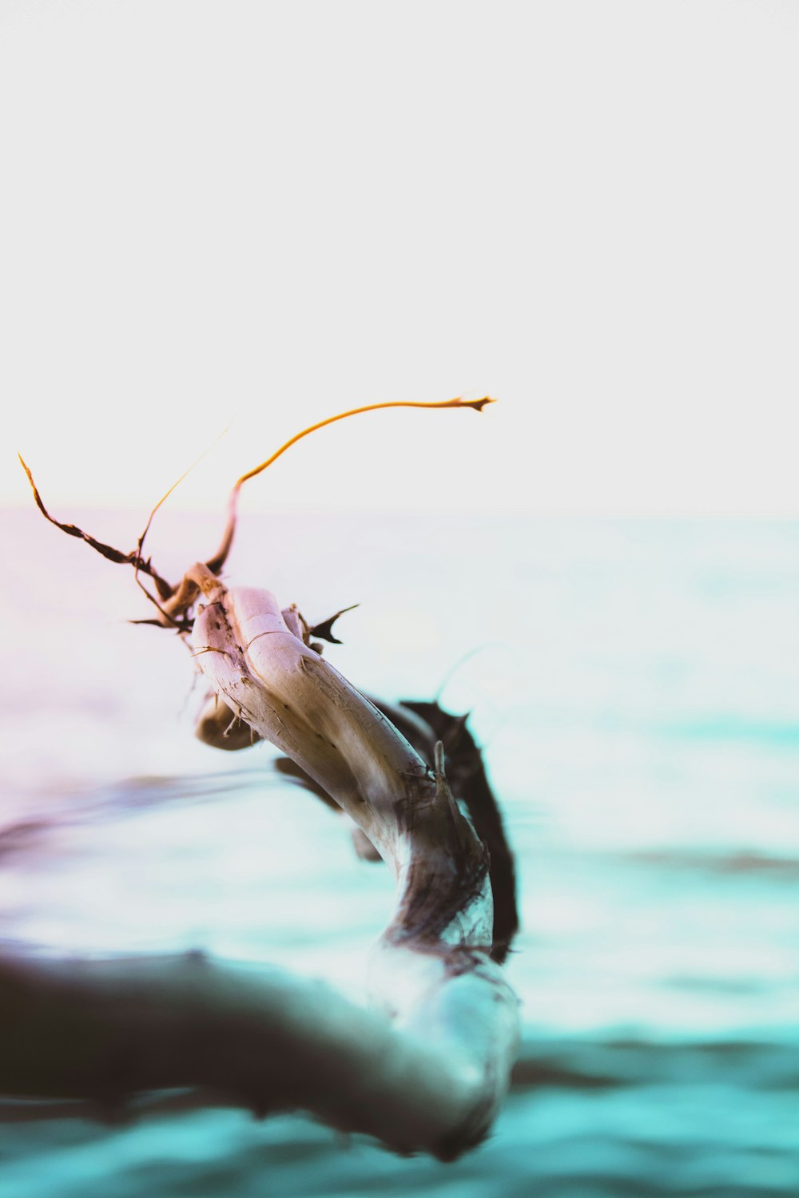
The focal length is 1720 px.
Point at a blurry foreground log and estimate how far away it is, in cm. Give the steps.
Position in the image: (282, 1015)
Opposite edges: (282, 1104), (366, 410)
Apparent span = √((366 − 282)² + (1104 − 410)²) = 699 px
True span ≈ 27.0 cm
Depth = focal length × true span / apparent span = 1720 × 27.0 / 699 = 66.4 cm
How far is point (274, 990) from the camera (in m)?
0.625
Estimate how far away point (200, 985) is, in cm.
61.7
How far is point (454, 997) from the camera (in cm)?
68.3
